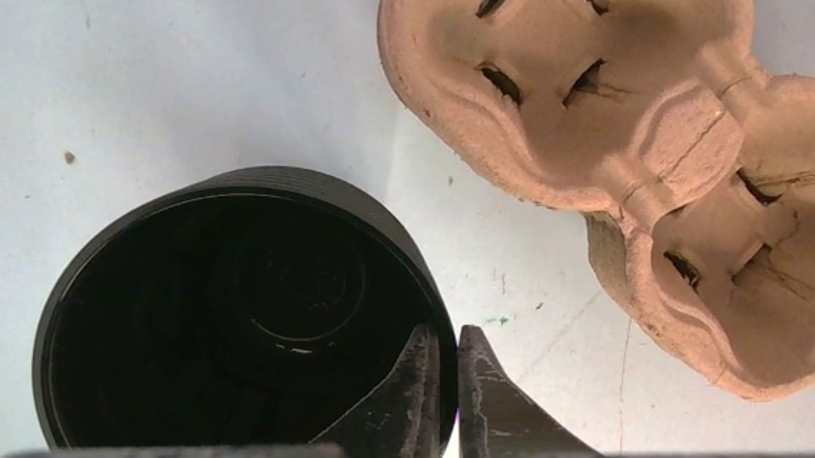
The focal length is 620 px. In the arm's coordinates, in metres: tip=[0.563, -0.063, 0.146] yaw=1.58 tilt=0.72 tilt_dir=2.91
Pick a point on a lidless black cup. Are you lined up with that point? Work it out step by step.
Lidless black cup: pixel (237, 308)
Going straight down, the gripper lands at: (394, 253)
Offset right in the image ≈ -0.060 m
Offset up in the image ≈ -0.008 m
Image right, in the arm's axes = (cos(yaw), sin(yaw)) = (cos(1.58), sin(1.58)) = (-0.009, 1.000)
Image up, in the arm's axes = (-sin(yaw), cos(yaw)) = (-1.000, -0.009)
Move = offset right × image right + offset up × image up = -0.060 × (-0.009, 1.000) + (-0.008) × (-1.000, -0.009) = (0.009, -0.060) m
Target = tip + move = (0.563, -0.063) + (0.009, -0.060) = (0.572, -0.123) m
Length of the move = √(0.009² + (-0.060)²) = 0.061 m
Lined up (within 0.02 m)? 0.061 ≥ 0.02, so no
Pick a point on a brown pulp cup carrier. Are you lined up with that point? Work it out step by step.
Brown pulp cup carrier: pixel (566, 25)
Going straight down, the gripper lands at: (394, 253)
Offset right in the image ≈ 0.061 m
Offset up in the image ≈ 0.090 m
Image right, in the arm's axes = (cos(yaw), sin(yaw)) = (cos(1.58), sin(1.58)) = (-0.009, 1.000)
Image up, in the arm's axes = (-sin(yaw), cos(yaw)) = (-1.000, -0.009)
Move = offset right × image right + offset up × image up = 0.061 × (-0.009, 1.000) + 0.090 × (-1.000, -0.009) = (-0.091, 0.060) m
Target = tip + move = (0.563, -0.063) + (-0.091, 0.060) = (0.472, -0.003) m
Length of the move = √((-0.091)² + 0.060²) = 0.109 m
Lined up (within 0.02 m)? 0.109 ≥ 0.02, so no
